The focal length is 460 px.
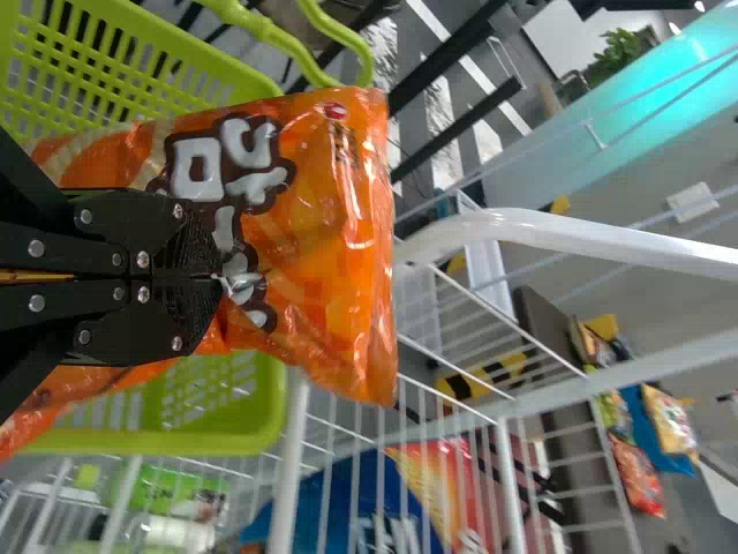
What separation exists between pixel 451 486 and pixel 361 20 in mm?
1168

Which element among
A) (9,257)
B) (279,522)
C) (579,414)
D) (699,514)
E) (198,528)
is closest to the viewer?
(9,257)

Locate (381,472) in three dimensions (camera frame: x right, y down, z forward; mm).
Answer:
(6, 163, 372)

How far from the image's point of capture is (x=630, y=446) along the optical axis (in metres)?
1.131

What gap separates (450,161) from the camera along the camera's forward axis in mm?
3423

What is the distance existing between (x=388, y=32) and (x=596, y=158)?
2.444 m

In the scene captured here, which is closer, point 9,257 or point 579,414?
point 9,257

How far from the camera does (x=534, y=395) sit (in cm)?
44.6

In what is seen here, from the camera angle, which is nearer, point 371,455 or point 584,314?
point 371,455

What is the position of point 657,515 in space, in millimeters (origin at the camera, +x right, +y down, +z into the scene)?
(698, 595, 1108)

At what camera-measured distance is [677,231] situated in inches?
59.23

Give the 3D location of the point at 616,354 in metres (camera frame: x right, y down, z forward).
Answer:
(0.768, 0.256, 1.433)

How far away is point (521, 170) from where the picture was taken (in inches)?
86.31

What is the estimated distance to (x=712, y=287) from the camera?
1.388 meters

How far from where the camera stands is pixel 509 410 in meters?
0.459

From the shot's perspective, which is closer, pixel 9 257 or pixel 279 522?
pixel 9 257

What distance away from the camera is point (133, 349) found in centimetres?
12.9

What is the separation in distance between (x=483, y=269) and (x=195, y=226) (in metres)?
1.681

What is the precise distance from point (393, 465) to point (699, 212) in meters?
1.545

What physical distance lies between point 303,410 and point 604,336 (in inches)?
58.95

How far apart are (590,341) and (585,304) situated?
398 mm

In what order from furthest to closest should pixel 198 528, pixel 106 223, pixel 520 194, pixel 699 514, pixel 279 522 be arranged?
pixel 699 514 > pixel 520 194 > pixel 198 528 > pixel 279 522 > pixel 106 223

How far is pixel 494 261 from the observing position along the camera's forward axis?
186.5cm
